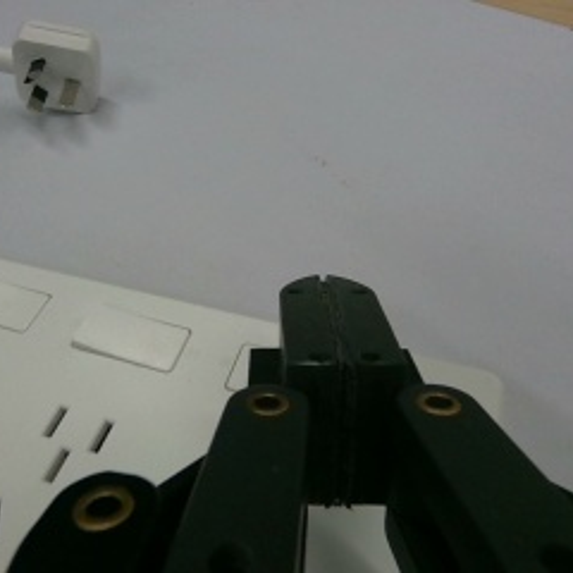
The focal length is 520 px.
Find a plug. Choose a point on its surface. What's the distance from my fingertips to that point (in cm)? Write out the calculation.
Where the fingertips would meet: pixel (319, 316), depth: about 11.2 cm
Plug: pixel (56, 51), depth: about 22.6 cm
Ahead = object depth - fingertip depth = 22.6 - 11.2 = 11.4 cm
Right of the fingertips: about -10.6 cm
Down from the fingertips: about -11.0 cm
Distance = sqrt(ahead^2 + right^2 + down^2) = sqrt(11.4^2 + (-10.6)^2 + (-11.0)^2) = 19.1 cm
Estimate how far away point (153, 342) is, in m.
0.133
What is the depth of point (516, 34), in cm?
27.6
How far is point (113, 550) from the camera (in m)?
0.050
